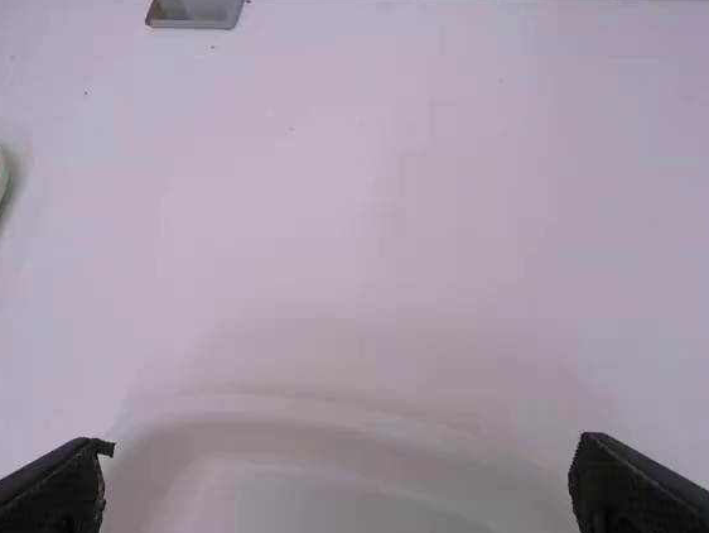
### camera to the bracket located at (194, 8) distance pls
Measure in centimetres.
34.3 cm.

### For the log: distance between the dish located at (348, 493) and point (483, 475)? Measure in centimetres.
5.4 cm.

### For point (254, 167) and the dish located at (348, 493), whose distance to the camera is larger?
Point (254, 167).

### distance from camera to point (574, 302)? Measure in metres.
0.225 m.

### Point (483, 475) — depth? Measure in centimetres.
19.2 cm.

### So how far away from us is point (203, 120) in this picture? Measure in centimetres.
28.8 cm.

